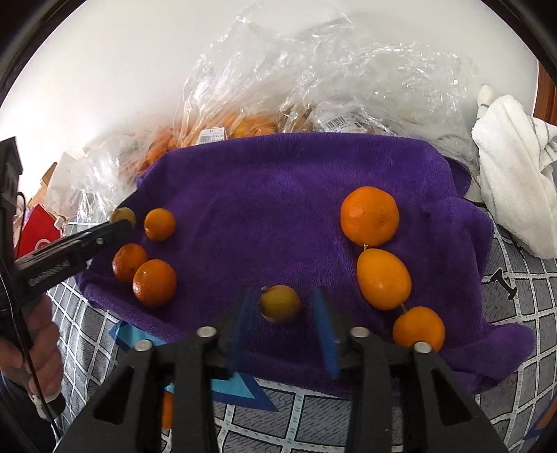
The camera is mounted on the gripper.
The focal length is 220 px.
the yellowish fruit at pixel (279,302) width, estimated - 2.2 centimeters
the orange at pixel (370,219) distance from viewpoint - 12.7 centimeters
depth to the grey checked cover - 9.3 centimeters
